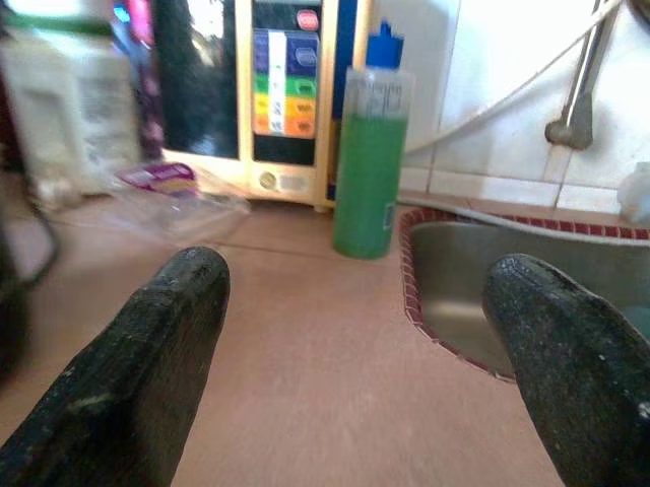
The object referred to as the green bottle is roughly 19.8 centimetres long.
To grasp the green bottle, the gripper must open about 5.4 centimetres.
The distance between the camera and the green bottle comes out to 35.2 centimetres.
